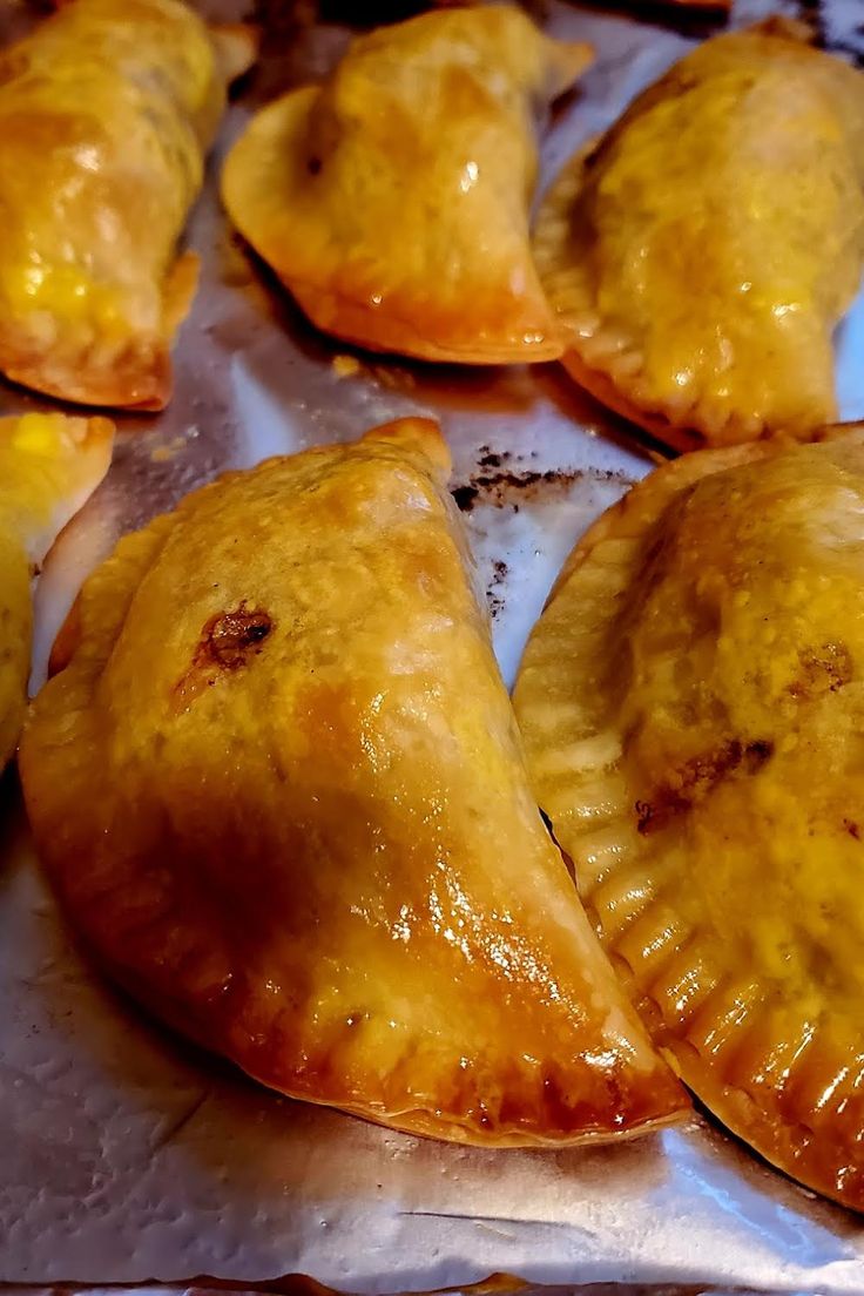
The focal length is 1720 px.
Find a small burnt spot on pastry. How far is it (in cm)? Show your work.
Position in the image: (700, 782)
Opposite edges: (636, 822), (768, 740)
Size in the image = √((768 − 636)² + (822 − 740)²) = 155 px
Physical size ≈ 2.5 cm
Distance = focal length × physical size / size in the image = 1720 × 2.5 / 155 = 27.7 cm
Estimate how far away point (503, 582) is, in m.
0.332
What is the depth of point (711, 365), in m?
0.345
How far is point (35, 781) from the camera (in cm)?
28.4
